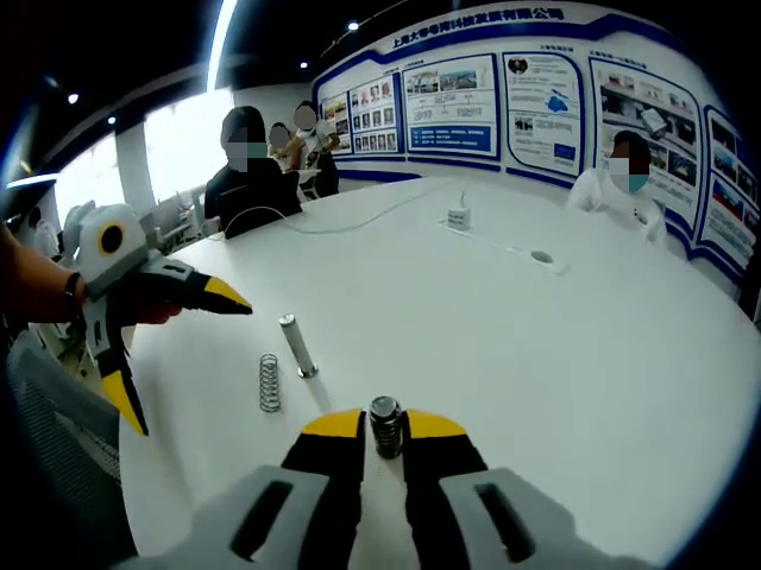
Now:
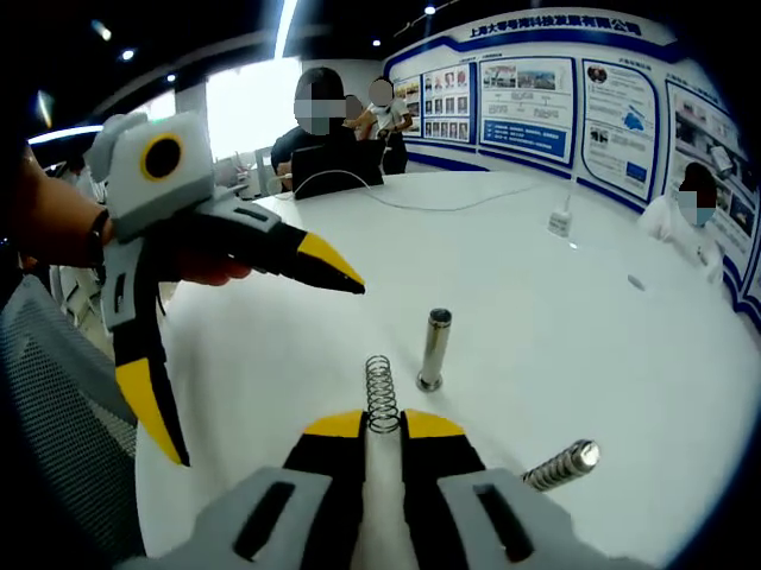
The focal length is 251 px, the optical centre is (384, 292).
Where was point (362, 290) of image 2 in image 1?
[250, 311]
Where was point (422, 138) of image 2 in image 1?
[353, 154]
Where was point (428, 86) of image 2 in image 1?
[355, 101]
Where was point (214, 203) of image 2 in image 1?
[150, 263]
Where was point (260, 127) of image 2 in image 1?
[197, 163]
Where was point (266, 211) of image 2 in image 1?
[184, 265]
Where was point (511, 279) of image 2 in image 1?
[395, 280]
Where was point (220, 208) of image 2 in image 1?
[154, 266]
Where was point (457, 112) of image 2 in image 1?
[384, 123]
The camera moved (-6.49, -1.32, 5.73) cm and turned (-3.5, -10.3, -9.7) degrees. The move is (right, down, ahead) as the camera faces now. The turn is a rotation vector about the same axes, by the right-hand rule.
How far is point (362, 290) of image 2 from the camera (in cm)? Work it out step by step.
In image 1: (250, 311)
Lens distortion: too large to triangulate
Estimated depth ≈ 15.3 cm
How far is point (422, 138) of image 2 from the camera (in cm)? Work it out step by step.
In image 1: (353, 154)
Lens distortion: too large to triangulate
Estimated depth ≈ 328.7 cm
